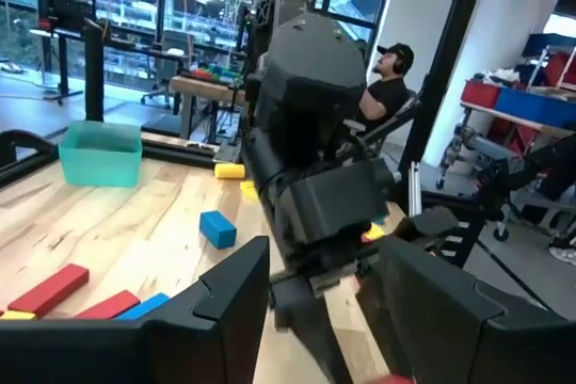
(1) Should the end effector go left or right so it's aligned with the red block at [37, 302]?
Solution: left
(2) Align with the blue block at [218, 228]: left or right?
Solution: left
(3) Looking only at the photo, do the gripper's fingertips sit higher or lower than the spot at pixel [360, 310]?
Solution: higher
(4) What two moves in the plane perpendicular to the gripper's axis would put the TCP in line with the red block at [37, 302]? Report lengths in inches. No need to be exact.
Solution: left by 10 inches / down by 6 inches
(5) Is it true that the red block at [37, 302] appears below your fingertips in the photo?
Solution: yes
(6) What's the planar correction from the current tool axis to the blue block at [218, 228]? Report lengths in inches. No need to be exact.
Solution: left by 5 inches / down by 6 inches
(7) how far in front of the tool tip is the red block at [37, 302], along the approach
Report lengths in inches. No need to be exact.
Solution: 7 inches
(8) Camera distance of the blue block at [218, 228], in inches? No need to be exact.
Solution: 19 inches
